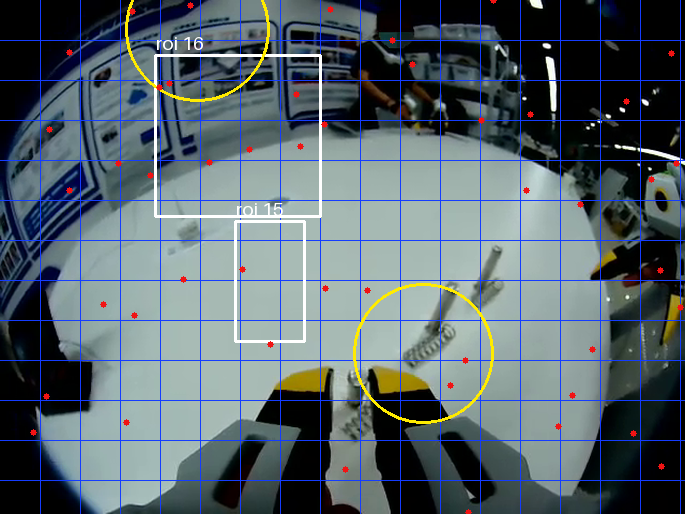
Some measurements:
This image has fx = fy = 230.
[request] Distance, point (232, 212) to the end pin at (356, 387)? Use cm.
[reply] about 37.9 cm
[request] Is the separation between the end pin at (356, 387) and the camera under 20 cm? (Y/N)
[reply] Y
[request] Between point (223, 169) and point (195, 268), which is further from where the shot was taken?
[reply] point (223, 169)
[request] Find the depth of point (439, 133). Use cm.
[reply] about 118.8 cm
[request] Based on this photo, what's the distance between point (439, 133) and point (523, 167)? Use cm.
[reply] about 59.4 cm
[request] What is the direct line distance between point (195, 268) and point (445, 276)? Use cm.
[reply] about 32.4 cm
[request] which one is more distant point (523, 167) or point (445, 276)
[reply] point (523, 167)
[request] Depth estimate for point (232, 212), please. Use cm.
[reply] about 37.7 cm
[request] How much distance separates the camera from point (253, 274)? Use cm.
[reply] about 25.4 cm
